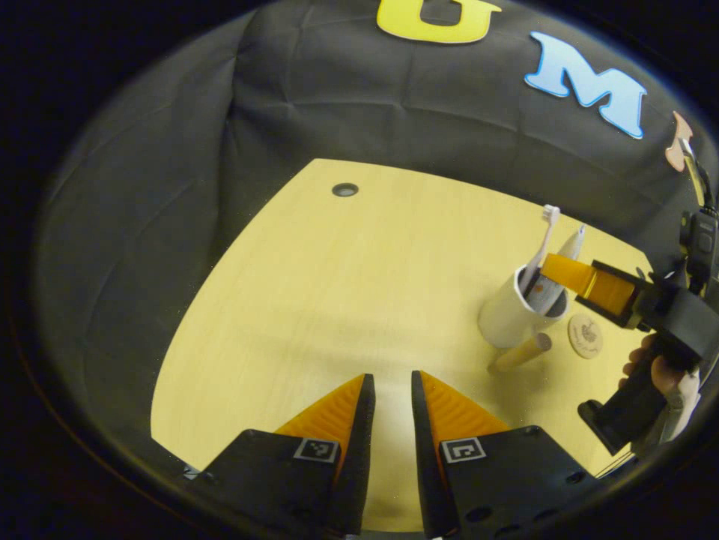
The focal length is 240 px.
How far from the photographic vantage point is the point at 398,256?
375 mm

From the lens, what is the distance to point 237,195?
83.6 cm

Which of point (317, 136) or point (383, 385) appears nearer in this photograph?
point (383, 385)

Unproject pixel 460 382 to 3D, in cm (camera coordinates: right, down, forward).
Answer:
(12.1, 15.9, 24.3)

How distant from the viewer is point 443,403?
9.7 centimetres

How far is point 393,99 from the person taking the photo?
0.463m

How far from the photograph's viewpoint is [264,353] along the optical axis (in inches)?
10.77

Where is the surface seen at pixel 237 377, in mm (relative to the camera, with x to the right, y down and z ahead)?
(-162, 155, 250)

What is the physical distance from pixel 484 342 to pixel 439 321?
0.073 m

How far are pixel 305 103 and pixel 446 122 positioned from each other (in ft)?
1.340

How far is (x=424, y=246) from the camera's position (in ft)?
1.280

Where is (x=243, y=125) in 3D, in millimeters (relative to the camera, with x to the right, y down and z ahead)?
(-421, -560, 605)

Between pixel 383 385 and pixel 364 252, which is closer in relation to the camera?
pixel 383 385

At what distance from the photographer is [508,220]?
445mm

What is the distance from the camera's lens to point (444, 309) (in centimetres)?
31.3

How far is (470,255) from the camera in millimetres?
378

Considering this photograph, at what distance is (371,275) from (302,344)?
0.150 metres

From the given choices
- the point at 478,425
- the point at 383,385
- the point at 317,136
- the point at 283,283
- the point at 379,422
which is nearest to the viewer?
the point at 478,425

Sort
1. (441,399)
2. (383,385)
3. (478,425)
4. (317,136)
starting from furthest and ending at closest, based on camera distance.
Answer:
1. (317,136)
2. (383,385)
3. (441,399)
4. (478,425)

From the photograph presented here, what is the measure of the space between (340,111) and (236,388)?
0.737 metres

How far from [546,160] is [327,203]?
1.952 ft

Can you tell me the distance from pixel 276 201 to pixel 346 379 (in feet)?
1.366
